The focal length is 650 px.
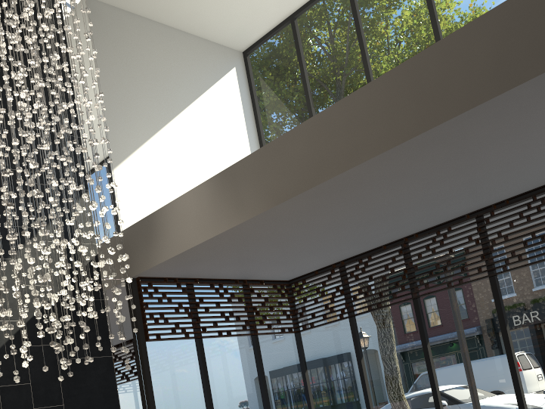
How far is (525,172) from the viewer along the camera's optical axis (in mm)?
5515

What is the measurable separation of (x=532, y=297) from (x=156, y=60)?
4862 millimetres

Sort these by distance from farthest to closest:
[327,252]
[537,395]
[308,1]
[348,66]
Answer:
[308,1] > [348,66] > [327,252] > [537,395]

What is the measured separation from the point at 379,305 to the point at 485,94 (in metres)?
3.50

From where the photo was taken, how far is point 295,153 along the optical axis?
505cm

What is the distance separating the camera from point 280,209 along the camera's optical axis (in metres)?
5.23

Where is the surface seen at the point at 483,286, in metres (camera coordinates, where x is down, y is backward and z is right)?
(0.80, -6.32, 2.04)

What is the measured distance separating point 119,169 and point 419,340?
3.61 m

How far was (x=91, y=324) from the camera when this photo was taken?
602cm

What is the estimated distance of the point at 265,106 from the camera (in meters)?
8.72

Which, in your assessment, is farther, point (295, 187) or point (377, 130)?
point (295, 187)

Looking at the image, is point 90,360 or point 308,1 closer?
point 90,360

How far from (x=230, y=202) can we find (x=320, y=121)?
1082 mm

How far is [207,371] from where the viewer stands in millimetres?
6701

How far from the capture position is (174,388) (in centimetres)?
640

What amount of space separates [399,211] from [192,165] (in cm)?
277

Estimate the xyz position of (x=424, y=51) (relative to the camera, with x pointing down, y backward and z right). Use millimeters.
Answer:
(-936, -4355, 950)

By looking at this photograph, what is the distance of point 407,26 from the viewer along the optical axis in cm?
731

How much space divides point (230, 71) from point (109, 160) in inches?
155

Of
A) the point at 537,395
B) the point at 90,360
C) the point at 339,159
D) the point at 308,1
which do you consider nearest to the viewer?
the point at 90,360

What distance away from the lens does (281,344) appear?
303 inches

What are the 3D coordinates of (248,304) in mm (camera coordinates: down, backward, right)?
(1146, -7450, -279)
